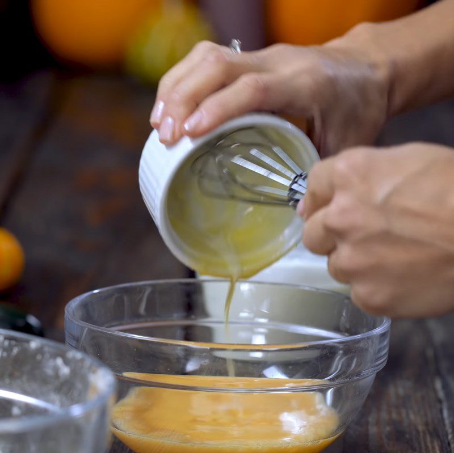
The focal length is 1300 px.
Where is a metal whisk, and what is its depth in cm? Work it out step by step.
Pixel: (249, 172)
Edges: (195, 160), (305, 183)
Size in pixels = √((305 - 195)² + (183 - 160)²) = 112 px
Real size ≈ 6.5 cm
Depth = focal length · real size / size in pixels = 1300 · 6.5 / 112 = 75.4 cm
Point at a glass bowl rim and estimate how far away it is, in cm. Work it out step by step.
Pixel: (217, 346)
Edges: (64, 310), (387, 328)
Size in pixels = √((387 - 64)² + (328 - 310)²) = 324 px
Real size ≈ 17.0 cm
Depth = focal length · real size / size in pixels = 1300 · 17.0 / 324 = 68.2 cm
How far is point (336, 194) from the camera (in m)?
0.657
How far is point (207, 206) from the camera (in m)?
0.775
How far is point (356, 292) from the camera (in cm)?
67.5
